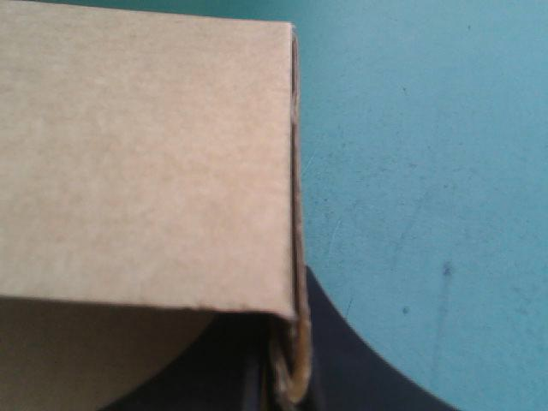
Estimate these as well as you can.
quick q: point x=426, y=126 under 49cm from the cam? Yes.
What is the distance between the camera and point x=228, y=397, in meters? About 0.062m.
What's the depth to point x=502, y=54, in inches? About 13.1in.
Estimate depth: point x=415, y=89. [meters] About 0.323m.
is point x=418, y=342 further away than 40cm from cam No.
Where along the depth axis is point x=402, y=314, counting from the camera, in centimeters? About 24.9cm.
